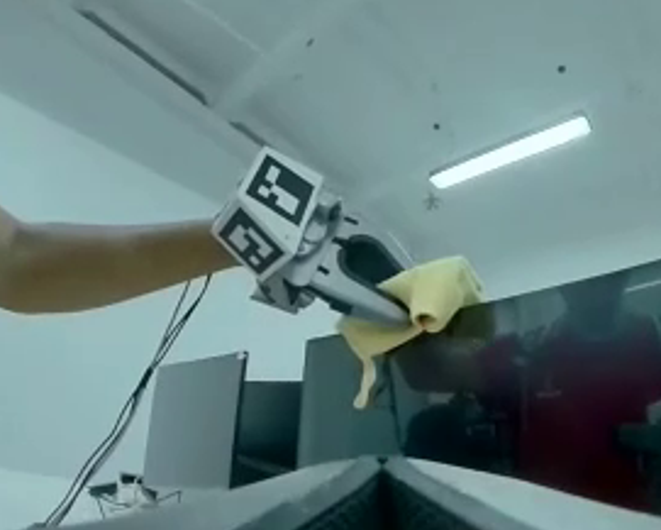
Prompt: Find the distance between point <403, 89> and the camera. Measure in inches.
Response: Roughly 107.2 in.

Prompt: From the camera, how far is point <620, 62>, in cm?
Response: Its depth is about 196.6 cm.

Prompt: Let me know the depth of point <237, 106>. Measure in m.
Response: 2.978 m from the camera.

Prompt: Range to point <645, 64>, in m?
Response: 1.891 m, roughly.

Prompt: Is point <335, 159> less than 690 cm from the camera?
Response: Yes

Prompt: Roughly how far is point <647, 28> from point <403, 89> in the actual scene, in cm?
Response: roughly 185.5 cm

